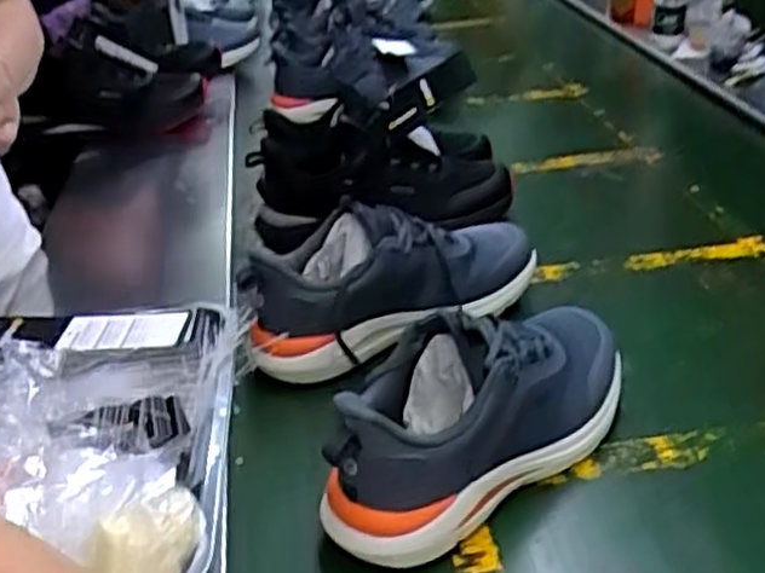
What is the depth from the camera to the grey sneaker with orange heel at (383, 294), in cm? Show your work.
Edges: (248, 343), (527, 235)
True size across the line of sight ≈ 29.7 cm
Apparent size = √((527 - 248)² + (343 - 235)²) = 299 px
Focal length ≈ 860 px
Distance from the camera = focal length × true size / apparent size = 860 × 29.7 / 299 = 85.4 cm
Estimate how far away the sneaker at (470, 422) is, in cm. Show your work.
Edges: (320, 522), (605, 323)
True size across the line of sight ≈ 27.3 cm
Apparent size = √((605 - 320)² + (522 - 323)²) = 348 px
Distance from the camera = focal length × true size / apparent size = 860 × 27.3 / 348 = 67.5 cm
